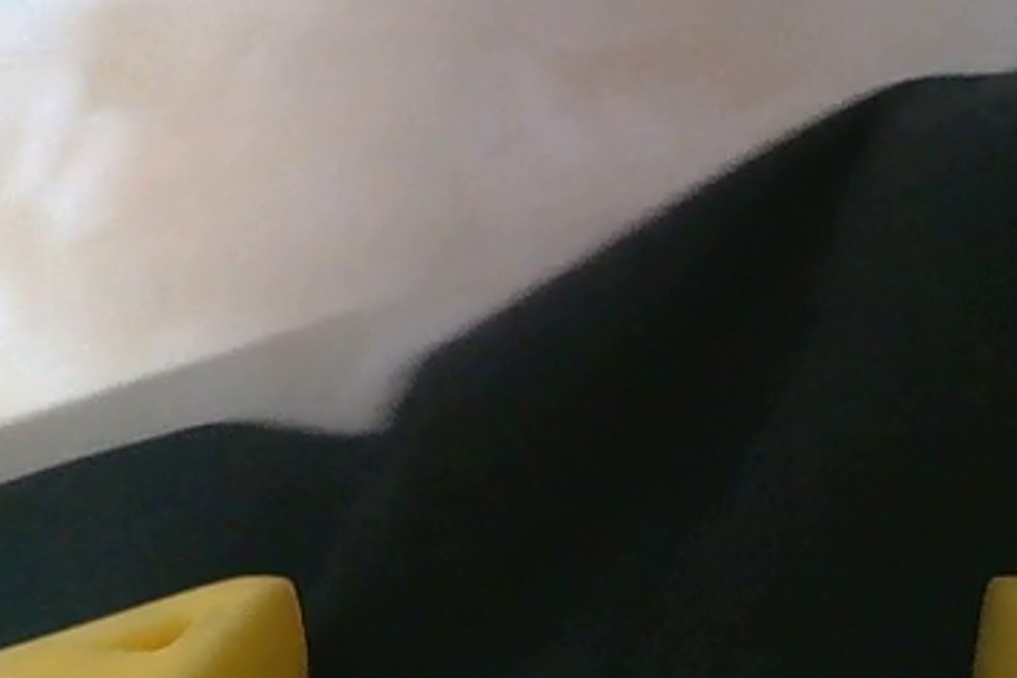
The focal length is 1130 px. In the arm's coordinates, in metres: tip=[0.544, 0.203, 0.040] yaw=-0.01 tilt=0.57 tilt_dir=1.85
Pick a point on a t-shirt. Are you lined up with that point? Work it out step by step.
T-shirt: pixel (1009, 369)
Where the gripper would land: (673, 585)
Error right in the picture ≈ 0.032 m
Error up in the picture ≈ 0.021 m
Picture right, in the arm's axes = (cos(yaw), sin(yaw)) = (cos(-0.01), sin(-0.01)) = (1.000, -0.010)
Picture up, in the arm's axes = (-sin(yaw), cos(yaw)) = (0.010, 1.000)
Move = error right × picture right + error up × picture up = 0.032 × (1.000, -0.010) + 0.021 × (0.010, 1.000) = (0.032, 0.021) m
Target = tip + move = (0.544, 0.203) + (0.032, 0.021) = (0.576, 0.224) m
Length of the move = √(0.032² + 0.021²) = 0.038 m
Lined up (within 0.02 m)? 0.038 ≥ 0.02, so no
